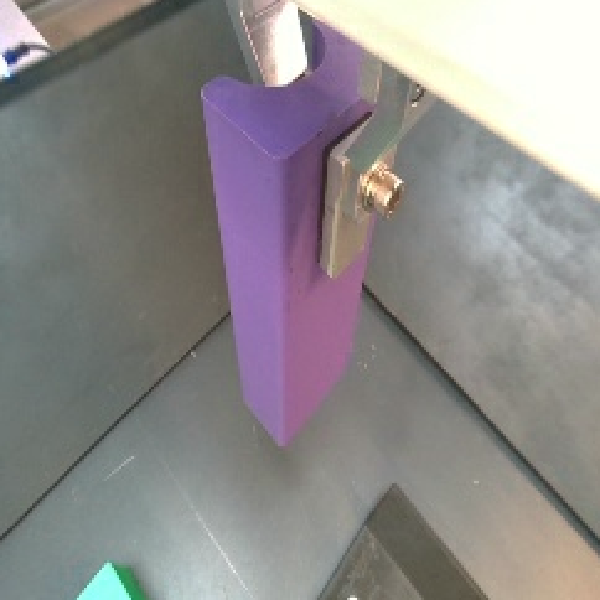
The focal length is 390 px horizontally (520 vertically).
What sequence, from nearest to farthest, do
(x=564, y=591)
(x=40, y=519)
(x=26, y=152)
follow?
(x=26, y=152)
(x=40, y=519)
(x=564, y=591)

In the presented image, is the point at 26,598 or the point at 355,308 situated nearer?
the point at 355,308

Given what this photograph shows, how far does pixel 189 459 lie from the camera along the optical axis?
14.01 inches

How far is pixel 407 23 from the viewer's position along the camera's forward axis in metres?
0.066

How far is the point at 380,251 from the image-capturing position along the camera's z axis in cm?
43.8

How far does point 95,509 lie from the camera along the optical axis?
330 mm

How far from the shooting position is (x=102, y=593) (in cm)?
26.6

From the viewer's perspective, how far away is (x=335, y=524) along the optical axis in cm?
34.9

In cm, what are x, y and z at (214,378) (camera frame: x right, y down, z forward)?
(-8.6, 5.9, 39.0)

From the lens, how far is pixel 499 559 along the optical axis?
35.4 centimetres

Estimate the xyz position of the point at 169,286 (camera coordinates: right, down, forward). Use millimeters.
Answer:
(-125, -10, 369)

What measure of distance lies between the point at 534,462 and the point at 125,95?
45.8cm

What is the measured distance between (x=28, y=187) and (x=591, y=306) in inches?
19.05

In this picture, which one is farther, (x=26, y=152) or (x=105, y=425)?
(x=105, y=425)

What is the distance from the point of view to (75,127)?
12.06 inches

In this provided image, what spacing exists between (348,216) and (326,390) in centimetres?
13.3

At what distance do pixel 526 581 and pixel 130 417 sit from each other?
38.1cm

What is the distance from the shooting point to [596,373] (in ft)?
1.168

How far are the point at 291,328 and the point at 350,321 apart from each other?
65 mm

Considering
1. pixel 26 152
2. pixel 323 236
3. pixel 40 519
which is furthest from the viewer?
pixel 40 519

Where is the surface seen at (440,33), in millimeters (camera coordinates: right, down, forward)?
(23, -33, 64)

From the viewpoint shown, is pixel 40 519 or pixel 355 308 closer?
pixel 355 308

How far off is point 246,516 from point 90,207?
24.2cm
